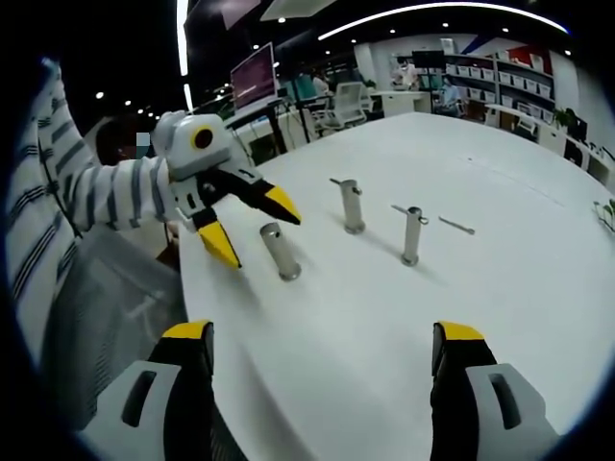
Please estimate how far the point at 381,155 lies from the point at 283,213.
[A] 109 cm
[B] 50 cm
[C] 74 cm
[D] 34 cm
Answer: [D]
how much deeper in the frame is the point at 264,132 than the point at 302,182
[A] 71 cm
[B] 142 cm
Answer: [B]
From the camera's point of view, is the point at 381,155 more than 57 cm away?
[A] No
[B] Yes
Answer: [A]
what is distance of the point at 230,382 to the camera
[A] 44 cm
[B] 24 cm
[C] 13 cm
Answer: [C]
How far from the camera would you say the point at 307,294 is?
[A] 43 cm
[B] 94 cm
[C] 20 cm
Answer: [C]
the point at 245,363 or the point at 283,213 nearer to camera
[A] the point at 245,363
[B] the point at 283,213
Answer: [A]
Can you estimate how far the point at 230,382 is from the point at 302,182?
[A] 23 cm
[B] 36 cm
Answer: [B]
